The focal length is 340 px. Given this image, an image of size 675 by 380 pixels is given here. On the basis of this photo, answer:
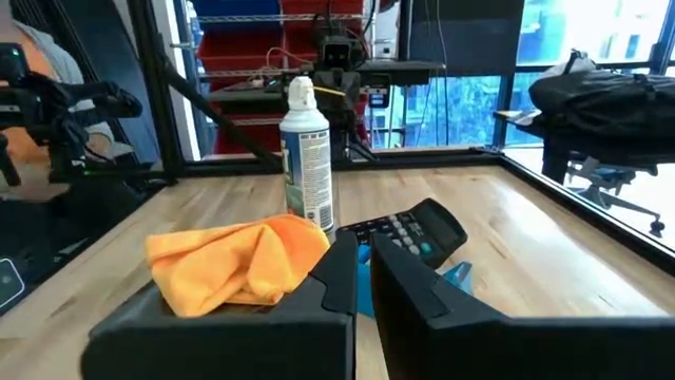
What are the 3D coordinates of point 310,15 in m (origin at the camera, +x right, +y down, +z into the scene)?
(-0.182, -1.198, 2.331)

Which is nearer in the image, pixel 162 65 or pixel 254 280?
pixel 254 280

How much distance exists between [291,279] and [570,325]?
329 millimetres

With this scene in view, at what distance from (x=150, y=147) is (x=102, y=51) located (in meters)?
0.73

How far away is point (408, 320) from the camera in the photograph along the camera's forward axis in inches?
2.60

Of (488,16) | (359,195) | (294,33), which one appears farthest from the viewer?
(488,16)

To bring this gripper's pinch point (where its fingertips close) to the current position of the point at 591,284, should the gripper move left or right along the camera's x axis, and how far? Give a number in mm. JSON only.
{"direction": "right", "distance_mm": 271}

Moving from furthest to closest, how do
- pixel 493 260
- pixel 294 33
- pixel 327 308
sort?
pixel 294 33 → pixel 493 260 → pixel 327 308

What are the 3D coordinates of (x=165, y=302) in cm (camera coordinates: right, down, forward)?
(-18.2, 11.8, 36.1)

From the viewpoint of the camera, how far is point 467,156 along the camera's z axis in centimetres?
78.9

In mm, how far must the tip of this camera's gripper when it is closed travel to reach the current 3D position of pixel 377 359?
223

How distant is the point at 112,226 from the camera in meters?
0.54

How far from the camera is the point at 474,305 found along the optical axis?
64mm

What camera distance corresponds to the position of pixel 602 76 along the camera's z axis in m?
1.18

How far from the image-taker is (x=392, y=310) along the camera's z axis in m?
0.08

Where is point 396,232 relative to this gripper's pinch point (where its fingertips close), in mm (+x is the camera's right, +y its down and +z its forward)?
(64, 35, 325)

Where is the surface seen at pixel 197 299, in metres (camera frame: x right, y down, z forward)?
(-0.134, 0.104, 0.328)

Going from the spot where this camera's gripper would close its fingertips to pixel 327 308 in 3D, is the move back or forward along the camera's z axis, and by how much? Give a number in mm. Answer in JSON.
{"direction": "back", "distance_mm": 48}

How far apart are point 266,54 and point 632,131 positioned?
83.27 inches

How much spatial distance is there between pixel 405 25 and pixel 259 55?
1250 mm

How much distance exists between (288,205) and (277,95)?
69.1 centimetres

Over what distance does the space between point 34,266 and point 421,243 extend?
472mm

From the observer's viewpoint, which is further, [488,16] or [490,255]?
[488,16]

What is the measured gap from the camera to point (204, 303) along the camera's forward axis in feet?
1.10

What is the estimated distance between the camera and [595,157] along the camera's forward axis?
3.298ft

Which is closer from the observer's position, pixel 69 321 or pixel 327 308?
pixel 327 308

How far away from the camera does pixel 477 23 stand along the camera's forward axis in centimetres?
340.5
